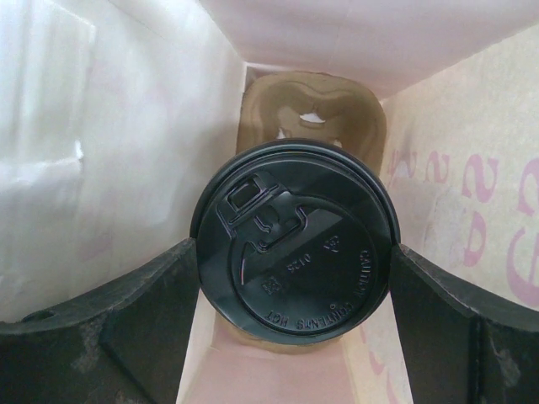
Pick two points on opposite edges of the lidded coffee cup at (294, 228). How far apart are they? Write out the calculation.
Actual size ≈ 8.3 cm
Edge pixels: (275, 343), (309, 141)
Size in pixels = √((309 − 275)² + (343 − 141)²) = 205 px
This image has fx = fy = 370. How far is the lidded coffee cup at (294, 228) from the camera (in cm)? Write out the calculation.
Depth = focal length × actual size ÷ size in pixels = 370 × 8.3 ÷ 205 = 15.0 cm
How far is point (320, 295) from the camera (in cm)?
14.7
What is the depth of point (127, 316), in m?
0.08
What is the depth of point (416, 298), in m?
0.11
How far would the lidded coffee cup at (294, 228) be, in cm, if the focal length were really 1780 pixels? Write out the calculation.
Depth = focal length × actual size ÷ size in pixels = 1780 × 8.3 ÷ 205 = 72.1 cm
